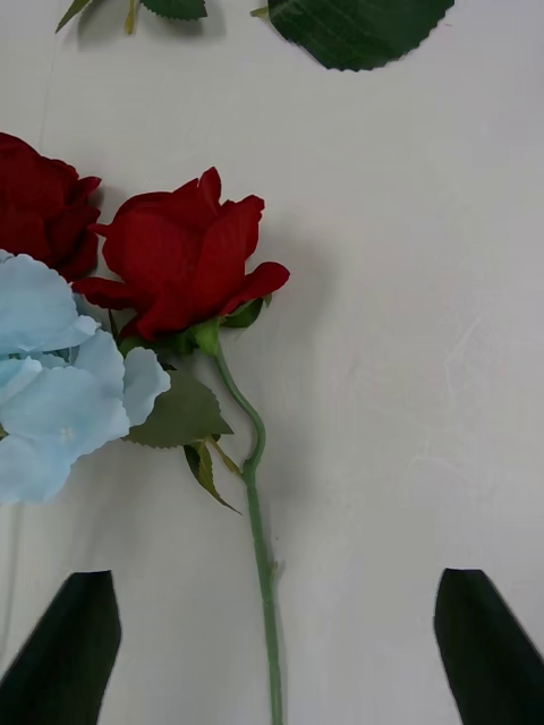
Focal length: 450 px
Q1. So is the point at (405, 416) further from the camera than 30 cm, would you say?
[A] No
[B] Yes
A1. A

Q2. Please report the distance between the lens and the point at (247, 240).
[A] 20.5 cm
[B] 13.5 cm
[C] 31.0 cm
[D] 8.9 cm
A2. A

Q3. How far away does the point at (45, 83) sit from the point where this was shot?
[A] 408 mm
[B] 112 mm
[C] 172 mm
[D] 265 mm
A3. D

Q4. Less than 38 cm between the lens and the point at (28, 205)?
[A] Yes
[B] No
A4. A

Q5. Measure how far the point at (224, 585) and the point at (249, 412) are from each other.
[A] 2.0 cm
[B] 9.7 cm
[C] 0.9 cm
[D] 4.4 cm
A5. B

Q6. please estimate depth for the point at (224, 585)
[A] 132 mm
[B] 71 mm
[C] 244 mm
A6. C

